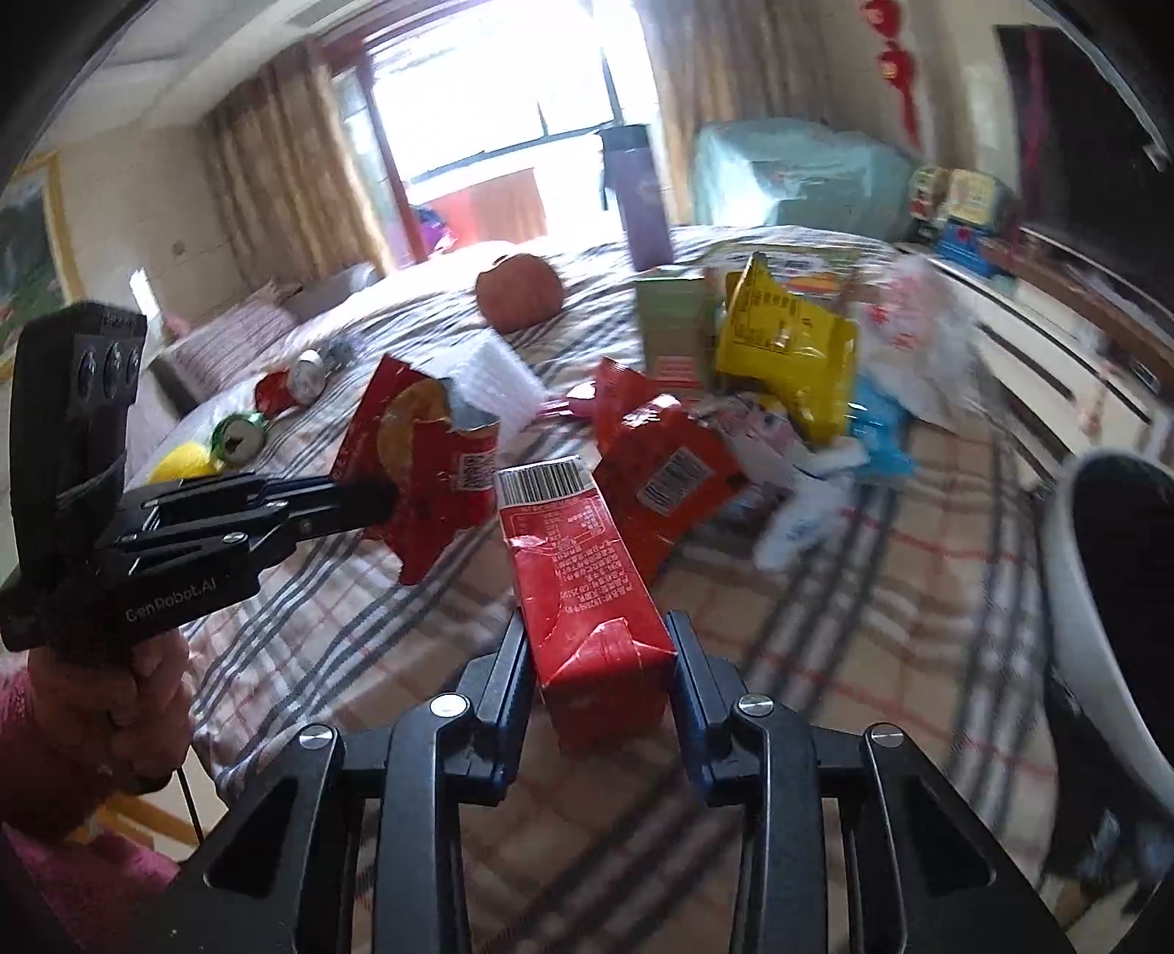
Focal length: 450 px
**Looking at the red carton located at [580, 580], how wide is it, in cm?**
I'd say 3.1 centimetres.

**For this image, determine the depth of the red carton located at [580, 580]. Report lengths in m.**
It's roughly 0.114 metres from the lens.

